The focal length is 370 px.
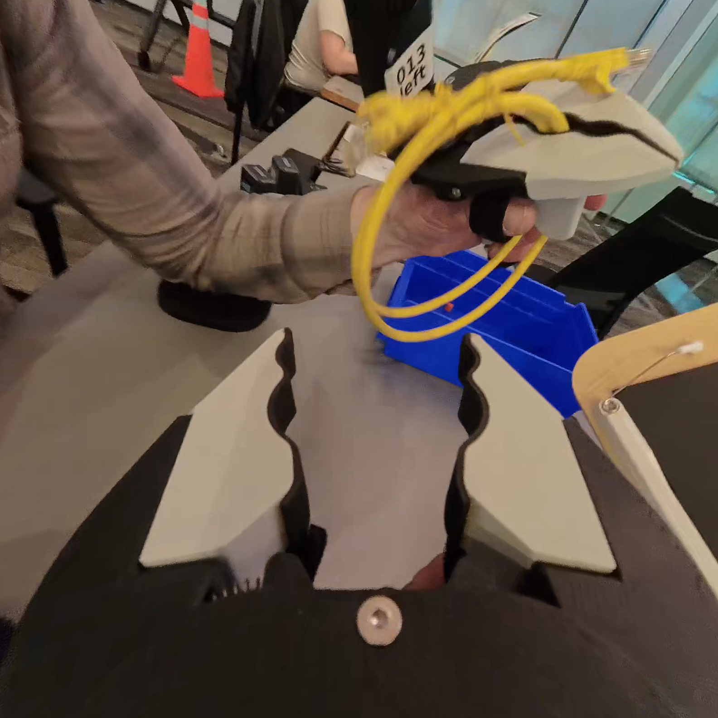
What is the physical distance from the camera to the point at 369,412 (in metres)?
0.426

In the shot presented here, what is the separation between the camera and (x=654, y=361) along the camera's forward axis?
0.943 ft

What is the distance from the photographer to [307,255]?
13.53 inches

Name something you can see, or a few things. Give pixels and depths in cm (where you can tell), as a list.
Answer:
- grey table [83, 405]: 33.3 cm
- orange cone [198, 42]: 293.3 cm
- cable [378, 223]
- blue plastic bin [507, 334]

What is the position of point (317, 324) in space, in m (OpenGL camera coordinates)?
(-0.054, 0.046, -0.506)

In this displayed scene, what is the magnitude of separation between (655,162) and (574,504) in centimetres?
15.7

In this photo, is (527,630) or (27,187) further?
(27,187)

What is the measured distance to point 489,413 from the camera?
0.090 m

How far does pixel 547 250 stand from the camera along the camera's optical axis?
3238 millimetres

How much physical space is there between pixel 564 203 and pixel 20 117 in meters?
0.354

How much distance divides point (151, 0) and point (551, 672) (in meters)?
5.636

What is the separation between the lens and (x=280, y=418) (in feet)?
0.322

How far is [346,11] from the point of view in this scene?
0.184 metres

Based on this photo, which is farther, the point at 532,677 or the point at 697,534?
the point at 697,534

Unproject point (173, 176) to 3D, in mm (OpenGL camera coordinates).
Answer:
(-162, 160, -338)

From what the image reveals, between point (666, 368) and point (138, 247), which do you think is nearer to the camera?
point (666, 368)

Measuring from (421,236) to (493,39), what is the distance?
222.5 centimetres

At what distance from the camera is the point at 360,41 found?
0.634 ft
